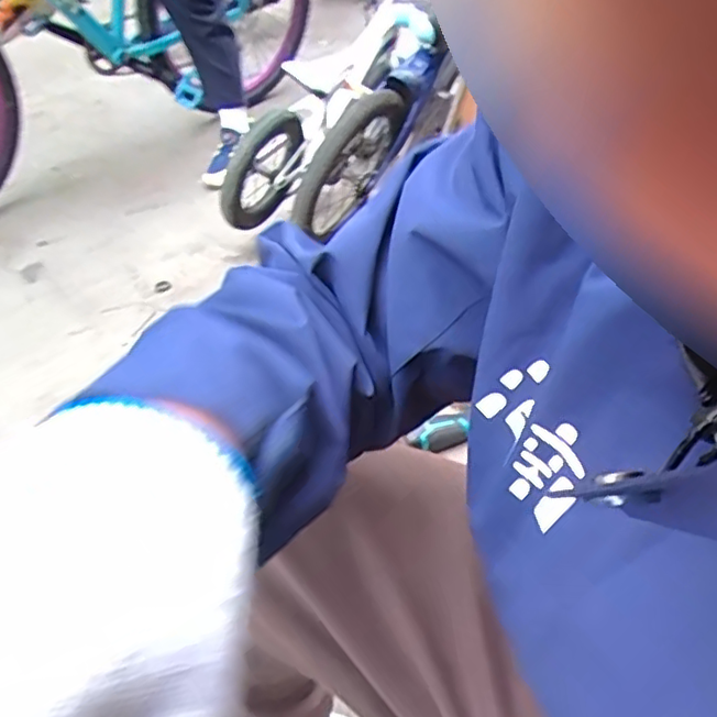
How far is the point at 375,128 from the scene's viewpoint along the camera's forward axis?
138.0cm

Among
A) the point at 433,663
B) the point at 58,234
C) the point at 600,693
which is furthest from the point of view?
the point at 58,234

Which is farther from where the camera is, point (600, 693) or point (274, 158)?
point (274, 158)

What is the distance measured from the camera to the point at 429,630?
42.5 centimetres

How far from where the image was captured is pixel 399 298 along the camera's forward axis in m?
0.324

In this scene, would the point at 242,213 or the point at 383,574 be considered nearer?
the point at 383,574

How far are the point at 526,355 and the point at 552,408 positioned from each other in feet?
0.102

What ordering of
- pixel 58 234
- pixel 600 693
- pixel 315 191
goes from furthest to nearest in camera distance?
pixel 58 234 > pixel 315 191 > pixel 600 693

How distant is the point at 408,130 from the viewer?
1360mm

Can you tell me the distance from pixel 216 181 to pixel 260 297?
1.403 metres

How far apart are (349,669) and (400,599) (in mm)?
54

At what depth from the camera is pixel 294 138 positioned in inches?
52.77

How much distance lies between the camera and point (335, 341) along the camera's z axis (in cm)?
31.2

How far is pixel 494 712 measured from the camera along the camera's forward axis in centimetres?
39.7

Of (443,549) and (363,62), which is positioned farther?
(363,62)

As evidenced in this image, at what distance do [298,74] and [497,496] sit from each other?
1255 millimetres

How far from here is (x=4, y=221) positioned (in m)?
1.734

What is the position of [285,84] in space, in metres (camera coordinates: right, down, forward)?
(-0.218, -0.816, 1.982)

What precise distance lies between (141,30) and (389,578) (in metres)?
1.543

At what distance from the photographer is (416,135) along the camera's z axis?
1404 millimetres

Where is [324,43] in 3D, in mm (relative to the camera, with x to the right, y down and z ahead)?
(-125, -1171, 2475)

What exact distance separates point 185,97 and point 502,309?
5.265ft

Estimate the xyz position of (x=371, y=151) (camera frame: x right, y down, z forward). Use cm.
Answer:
(2.8, -46.1, 148.2)
